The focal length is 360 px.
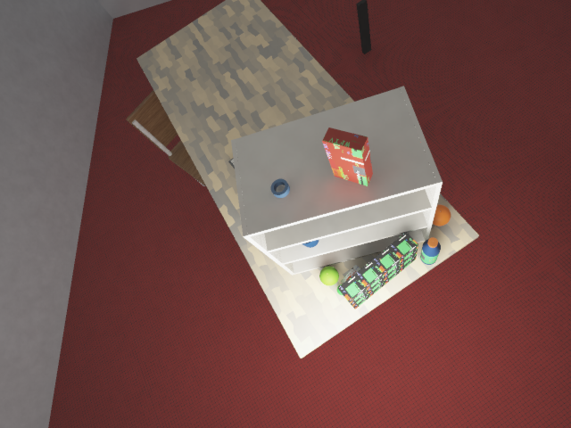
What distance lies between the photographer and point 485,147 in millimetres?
2266

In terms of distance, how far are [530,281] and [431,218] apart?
1.285 m

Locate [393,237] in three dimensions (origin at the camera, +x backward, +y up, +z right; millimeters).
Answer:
(-1319, -89, 409)

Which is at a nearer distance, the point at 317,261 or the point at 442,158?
the point at 317,261

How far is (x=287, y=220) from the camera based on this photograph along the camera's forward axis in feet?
3.100

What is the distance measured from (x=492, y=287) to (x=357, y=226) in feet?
4.531

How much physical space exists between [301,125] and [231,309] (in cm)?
163.9

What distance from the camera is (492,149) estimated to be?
2.249 metres

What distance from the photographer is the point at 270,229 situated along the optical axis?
954 millimetres

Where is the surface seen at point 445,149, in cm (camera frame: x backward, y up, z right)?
(-234.2, 43.7, 108.3)

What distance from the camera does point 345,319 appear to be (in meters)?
1.274

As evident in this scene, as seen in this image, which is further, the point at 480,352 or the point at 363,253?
the point at 480,352

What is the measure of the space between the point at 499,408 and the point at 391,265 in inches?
50.88

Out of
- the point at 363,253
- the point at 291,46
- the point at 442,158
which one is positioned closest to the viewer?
the point at 363,253

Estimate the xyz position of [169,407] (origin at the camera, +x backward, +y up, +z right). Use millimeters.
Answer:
(-2250, -1188, -707)

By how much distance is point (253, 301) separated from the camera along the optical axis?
7.682ft

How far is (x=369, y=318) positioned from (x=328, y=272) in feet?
3.166

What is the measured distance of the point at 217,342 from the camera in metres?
2.312

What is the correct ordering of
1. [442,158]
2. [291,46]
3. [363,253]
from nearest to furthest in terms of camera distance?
[363,253], [291,46], [442,158]

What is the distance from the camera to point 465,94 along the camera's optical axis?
8.042ft

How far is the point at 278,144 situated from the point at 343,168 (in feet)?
0.811

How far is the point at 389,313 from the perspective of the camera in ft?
6.790
